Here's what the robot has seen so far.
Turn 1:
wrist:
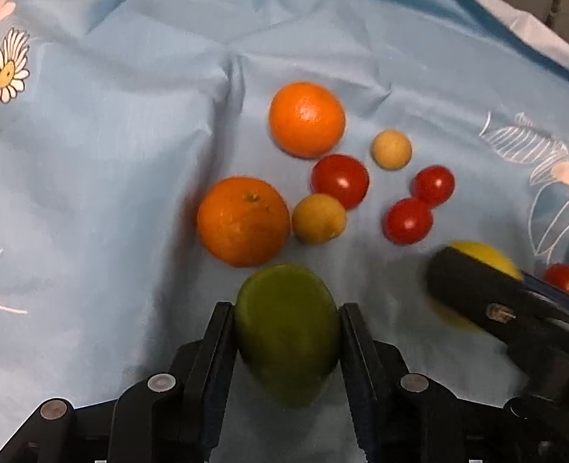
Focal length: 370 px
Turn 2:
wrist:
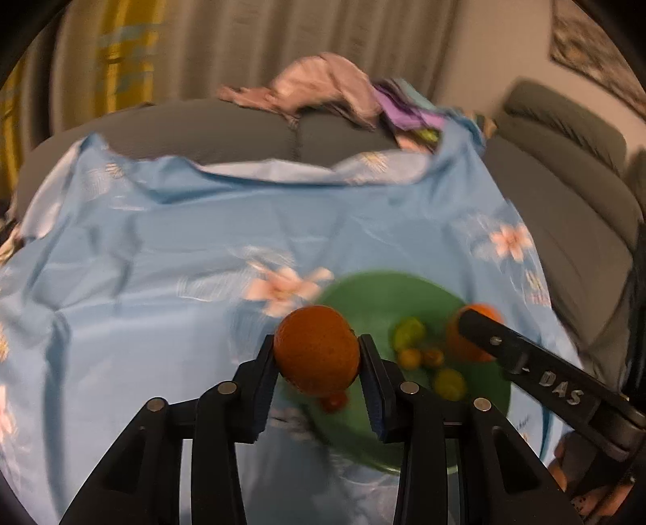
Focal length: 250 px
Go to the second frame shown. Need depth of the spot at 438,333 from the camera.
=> approx. 26.8 cm
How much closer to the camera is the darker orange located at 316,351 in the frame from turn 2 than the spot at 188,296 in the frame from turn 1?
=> 5.9 cm
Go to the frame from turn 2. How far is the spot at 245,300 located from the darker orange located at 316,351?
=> approx. 17.9 cm
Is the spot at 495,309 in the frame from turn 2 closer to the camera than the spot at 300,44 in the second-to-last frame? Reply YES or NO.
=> NO
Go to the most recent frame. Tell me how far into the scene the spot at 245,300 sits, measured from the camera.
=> approx. 25.9 cm
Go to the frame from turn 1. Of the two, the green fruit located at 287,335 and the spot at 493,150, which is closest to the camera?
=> the green fruit located at 287,335
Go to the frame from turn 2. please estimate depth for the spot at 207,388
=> approx. 20.6 cm
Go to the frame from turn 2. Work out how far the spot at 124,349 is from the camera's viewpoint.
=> approx. 20.5 cm
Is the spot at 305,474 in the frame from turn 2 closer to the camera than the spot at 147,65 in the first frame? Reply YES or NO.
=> YES
